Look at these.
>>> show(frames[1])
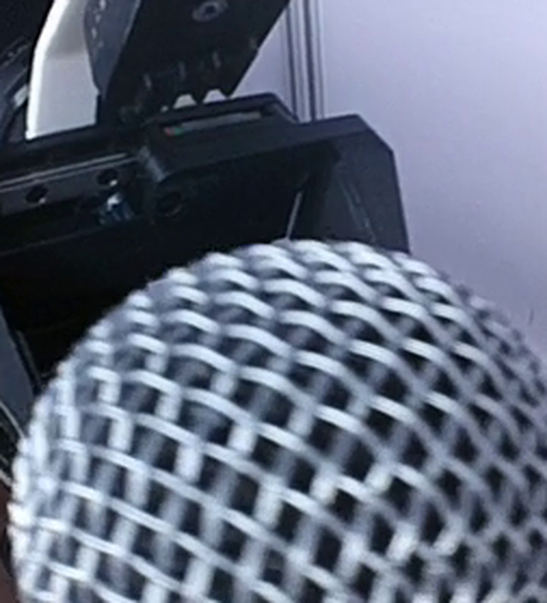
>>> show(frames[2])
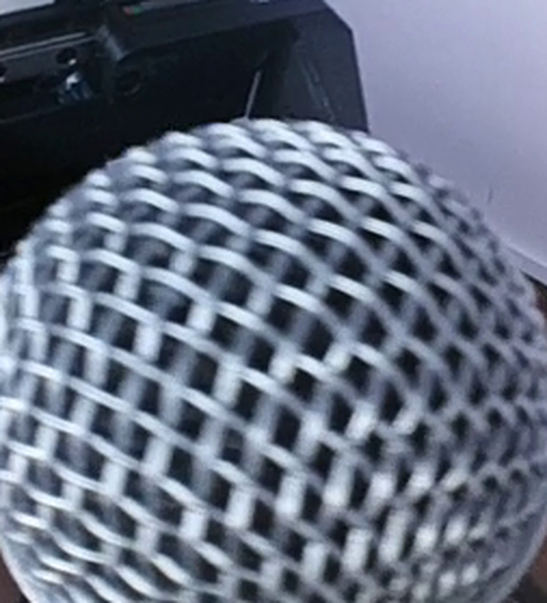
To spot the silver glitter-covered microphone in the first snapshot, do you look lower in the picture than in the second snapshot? yes
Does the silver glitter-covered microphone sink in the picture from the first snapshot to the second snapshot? no
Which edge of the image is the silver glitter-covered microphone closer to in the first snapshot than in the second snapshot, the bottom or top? bottom
